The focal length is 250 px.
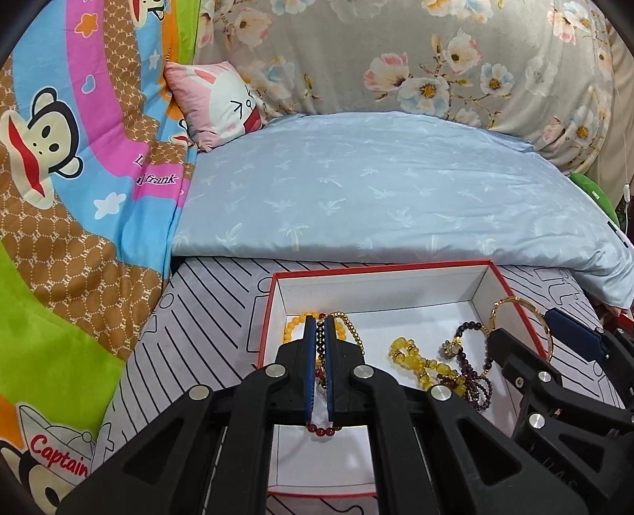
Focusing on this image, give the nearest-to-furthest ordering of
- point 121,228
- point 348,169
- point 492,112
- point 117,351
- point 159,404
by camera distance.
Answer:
point 159,404
point 117,351
point 121,228
point 348,169
point 492,112

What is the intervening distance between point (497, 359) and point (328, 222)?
266 millimetres

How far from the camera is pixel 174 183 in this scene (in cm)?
39.7

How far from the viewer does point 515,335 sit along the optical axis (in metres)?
0.169

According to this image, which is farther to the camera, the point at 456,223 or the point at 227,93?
the point at 227,93

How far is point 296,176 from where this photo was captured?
453mm

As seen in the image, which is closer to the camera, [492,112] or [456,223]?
[456,223]

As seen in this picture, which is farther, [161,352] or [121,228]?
[121,228]

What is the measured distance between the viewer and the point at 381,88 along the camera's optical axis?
0.783m

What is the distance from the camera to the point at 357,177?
0.441 metres

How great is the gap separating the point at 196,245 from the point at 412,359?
301 mm

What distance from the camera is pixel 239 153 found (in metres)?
0.594

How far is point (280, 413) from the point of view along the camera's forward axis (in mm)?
65

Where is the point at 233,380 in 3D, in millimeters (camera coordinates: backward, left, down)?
(-205, 78, 116)

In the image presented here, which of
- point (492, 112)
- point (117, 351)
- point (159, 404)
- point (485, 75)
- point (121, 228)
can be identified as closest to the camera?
point (159, 404)

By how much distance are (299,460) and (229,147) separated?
29.35 inches

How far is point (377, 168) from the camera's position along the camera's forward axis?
0.477 m

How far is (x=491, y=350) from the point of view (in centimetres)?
10.5

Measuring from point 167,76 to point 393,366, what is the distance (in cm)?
90.8

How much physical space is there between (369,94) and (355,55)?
0.177 m

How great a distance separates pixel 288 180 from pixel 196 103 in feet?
1.589

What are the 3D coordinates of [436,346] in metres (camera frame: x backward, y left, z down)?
(-0.218, -0.120, 0.090)

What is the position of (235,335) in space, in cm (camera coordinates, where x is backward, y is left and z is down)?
(-24.3, 8.6, 8.2)
